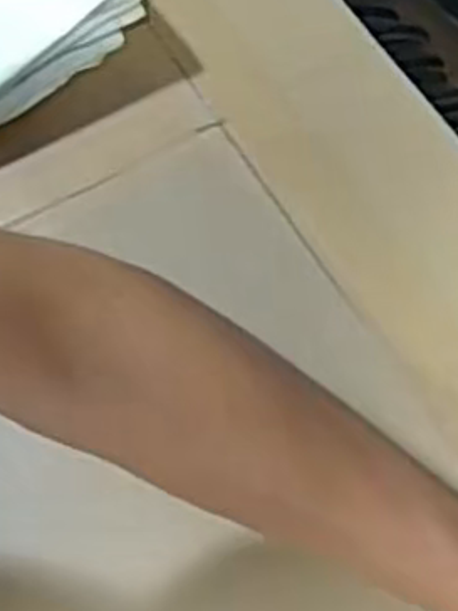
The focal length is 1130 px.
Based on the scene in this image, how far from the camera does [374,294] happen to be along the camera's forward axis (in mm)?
677

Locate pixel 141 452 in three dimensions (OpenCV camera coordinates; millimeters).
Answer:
(-34, 56, 443)

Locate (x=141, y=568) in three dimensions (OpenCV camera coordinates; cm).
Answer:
(-4.4, 12.9, 57.7)

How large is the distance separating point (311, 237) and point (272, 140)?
7.7cm

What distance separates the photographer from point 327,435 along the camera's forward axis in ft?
1.455

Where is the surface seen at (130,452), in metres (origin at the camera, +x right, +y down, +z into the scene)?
(-0.038, 0.056, 0.443)

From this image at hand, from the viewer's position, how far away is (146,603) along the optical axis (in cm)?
57.1

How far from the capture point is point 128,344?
0.406 metres

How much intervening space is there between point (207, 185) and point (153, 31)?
115 mm

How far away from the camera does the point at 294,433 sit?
437 millimetres

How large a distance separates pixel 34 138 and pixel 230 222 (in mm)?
139

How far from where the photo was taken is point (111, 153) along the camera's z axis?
2.312ft

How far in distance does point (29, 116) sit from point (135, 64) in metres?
0.078

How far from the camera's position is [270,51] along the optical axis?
29.24 inches

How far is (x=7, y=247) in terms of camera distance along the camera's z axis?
395 millimetres

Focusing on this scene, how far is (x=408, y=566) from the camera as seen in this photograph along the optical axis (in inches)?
18.84
